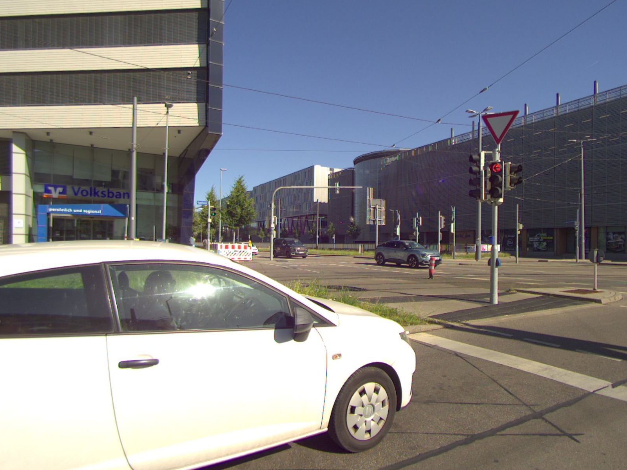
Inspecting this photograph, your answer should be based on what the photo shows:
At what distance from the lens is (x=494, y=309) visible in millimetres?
8009

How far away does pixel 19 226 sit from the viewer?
2681cm

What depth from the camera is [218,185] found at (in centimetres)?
4025

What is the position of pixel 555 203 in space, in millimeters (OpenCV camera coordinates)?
(38635, -4822, 62299)

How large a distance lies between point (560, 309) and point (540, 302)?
724 millimetres

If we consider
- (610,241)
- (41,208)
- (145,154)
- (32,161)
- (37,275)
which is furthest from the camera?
(610,241)

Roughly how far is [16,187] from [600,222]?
6950cm

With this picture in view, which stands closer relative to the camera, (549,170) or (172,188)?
(172,188)

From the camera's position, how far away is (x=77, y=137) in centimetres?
2848

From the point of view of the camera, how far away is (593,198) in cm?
5763

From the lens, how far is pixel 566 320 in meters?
7.06

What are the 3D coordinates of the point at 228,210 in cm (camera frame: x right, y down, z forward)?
(-800, -224, 3603)

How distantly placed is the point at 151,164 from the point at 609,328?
33133mm

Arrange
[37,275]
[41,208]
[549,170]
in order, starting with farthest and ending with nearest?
[549,170], [41,208], [37,275]

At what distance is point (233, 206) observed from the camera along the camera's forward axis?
36.2m

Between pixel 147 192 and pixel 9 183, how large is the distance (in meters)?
9.42

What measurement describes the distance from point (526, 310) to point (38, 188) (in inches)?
1301

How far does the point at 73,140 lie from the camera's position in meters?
29.4

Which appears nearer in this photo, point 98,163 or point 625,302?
point 625,302

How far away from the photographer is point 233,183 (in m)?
36.3

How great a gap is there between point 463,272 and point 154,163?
26.7 m

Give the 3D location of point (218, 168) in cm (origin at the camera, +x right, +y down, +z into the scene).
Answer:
(-995, -674, 4040)

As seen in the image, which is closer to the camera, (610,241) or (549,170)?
(610,241)
